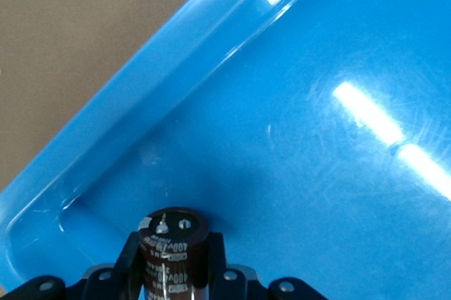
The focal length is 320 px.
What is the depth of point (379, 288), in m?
0.158
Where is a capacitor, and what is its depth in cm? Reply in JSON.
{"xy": [173, 233], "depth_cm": 13.5}
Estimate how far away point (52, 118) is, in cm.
15.9
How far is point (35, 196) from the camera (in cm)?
13.7
